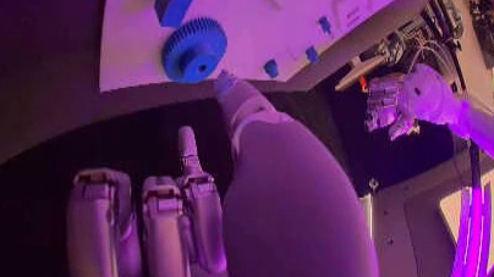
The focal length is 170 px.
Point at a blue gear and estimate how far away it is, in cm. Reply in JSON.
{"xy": [193, 51], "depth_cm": 11.7}
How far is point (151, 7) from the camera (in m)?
0.081
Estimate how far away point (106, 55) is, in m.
0.090
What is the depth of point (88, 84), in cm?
10.3
